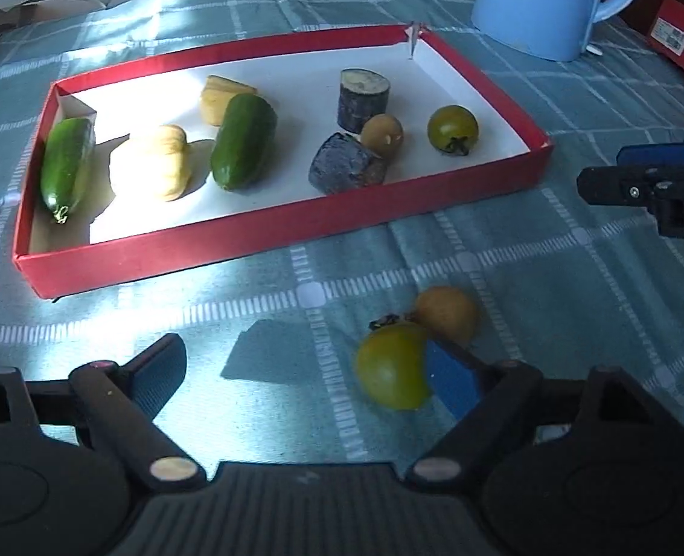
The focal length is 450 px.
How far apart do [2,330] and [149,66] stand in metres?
0.23

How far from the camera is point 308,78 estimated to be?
0.33 meters

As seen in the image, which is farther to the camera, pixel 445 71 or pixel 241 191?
pixel 445 71

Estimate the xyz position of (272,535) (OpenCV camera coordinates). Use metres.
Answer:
(-0.008, 0.034, 0.051)

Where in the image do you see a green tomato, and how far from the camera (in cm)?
(389,370), 16.8 cm

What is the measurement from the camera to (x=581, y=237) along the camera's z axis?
262 millimetres

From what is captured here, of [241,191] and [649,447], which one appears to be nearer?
[649,447]

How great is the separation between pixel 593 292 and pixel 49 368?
0.29 meters

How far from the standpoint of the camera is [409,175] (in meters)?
0.27

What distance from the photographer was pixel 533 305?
0.743 ft

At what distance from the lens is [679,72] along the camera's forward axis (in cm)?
51.7

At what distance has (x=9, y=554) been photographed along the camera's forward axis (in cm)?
3.7

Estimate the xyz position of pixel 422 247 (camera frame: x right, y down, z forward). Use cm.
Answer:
(4.4, -1.6, 24.3)

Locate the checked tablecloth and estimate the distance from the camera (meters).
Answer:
[591,283], 0.239 meters

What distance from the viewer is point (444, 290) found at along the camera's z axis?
19.7 centimetres

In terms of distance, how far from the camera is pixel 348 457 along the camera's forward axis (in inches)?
6.75

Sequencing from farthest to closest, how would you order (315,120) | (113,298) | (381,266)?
(315,120)
(381,266)
(113,298)

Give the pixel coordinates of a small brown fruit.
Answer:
(447, 313)

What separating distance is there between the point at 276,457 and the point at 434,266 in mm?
126

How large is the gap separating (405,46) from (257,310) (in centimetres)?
28.9
